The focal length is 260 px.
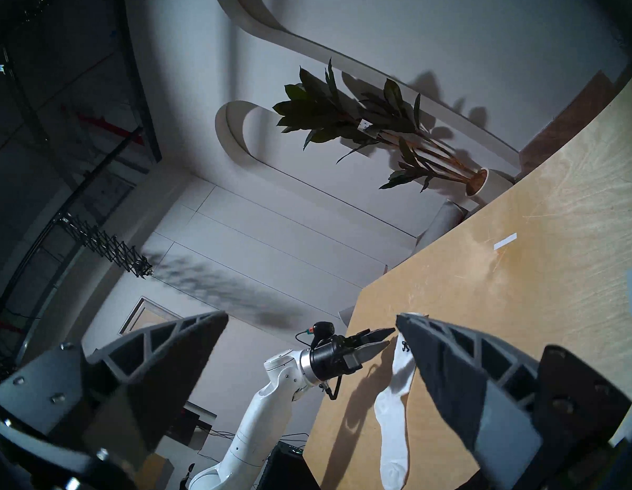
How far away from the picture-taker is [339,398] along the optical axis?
27.05 inches

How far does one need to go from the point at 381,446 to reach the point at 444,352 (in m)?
0.454

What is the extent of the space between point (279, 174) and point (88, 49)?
115.39 inches

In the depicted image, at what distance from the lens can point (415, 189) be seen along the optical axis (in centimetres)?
207.0

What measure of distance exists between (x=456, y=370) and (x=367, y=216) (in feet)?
8.480

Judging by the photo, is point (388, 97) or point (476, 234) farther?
point (388, 97)

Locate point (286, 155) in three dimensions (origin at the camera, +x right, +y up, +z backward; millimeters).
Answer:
(-274, 841, -2379)

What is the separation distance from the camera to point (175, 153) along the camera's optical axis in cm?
264.5

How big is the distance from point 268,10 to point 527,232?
1.896 metres

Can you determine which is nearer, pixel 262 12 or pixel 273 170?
pixel 262 12

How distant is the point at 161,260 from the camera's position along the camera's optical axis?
2.319m

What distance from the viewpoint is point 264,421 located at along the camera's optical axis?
0.471m

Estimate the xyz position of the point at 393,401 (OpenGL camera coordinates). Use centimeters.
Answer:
(13.9, -27.8, -43.0)

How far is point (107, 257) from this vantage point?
1755mm

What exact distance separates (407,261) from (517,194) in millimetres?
343

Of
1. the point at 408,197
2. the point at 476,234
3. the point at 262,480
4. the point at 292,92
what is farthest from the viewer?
the point at 408,197

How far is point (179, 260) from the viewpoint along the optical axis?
2.363 m

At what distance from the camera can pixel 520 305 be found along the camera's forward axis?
0.282 metres

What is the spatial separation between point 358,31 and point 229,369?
2.614m

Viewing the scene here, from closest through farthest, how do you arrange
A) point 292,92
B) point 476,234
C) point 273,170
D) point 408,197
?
point 476,234 → point 292,92 → point 408,197 → point 273,170

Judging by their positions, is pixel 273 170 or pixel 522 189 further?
pixel 273 170

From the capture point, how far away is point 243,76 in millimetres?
1655

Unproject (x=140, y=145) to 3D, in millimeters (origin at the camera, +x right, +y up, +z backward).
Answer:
(-2365, 1339, -3138)
